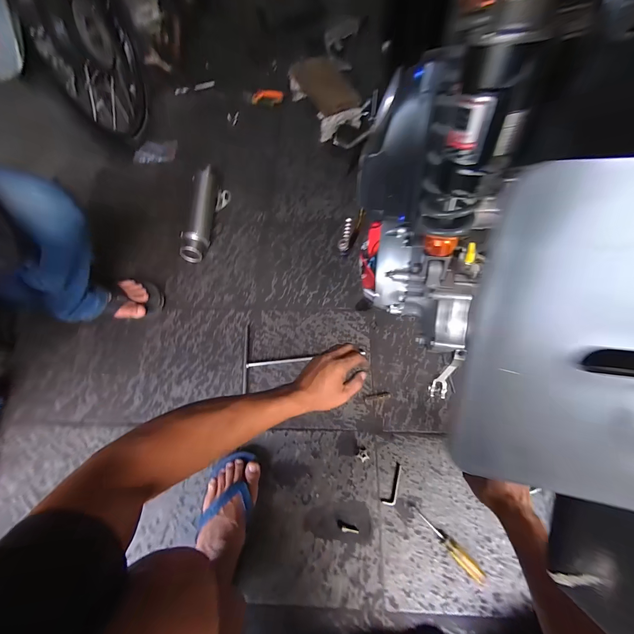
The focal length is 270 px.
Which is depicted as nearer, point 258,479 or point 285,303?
point 258,479

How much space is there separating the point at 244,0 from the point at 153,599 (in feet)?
5.587

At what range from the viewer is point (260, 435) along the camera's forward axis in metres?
0.607

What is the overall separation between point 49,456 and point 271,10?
5.639 feet

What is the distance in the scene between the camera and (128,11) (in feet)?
2.724

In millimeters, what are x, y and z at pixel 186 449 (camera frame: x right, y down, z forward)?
(-148, 150, 312)

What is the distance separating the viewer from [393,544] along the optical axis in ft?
1.741

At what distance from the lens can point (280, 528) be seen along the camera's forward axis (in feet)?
1.777

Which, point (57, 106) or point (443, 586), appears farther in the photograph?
point (57, 106)

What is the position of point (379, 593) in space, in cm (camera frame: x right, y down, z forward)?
(11.5, 50.7, 50.3)

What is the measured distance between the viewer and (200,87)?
108.6cm

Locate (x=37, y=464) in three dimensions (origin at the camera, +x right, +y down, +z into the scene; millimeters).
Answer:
(-615, 324, 604)

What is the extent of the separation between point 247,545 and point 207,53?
1632 millimetres

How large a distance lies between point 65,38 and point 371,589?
1.347 metres

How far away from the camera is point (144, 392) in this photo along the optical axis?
2.160ft

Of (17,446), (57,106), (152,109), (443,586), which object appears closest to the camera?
(443,586)

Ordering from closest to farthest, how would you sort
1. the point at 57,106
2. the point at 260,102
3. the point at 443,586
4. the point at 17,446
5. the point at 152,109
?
the point at 443,586 < the point at 17,446 < the point at 57,106 < the point at 152,109 < the point at 260,102

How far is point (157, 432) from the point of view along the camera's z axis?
312 millimetres

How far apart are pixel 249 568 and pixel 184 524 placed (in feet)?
0.514

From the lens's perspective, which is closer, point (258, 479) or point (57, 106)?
point (258, 479)

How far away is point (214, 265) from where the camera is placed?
79.2 cm

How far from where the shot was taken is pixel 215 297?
29.68 inches

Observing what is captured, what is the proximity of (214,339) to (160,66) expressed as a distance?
102.7 cm
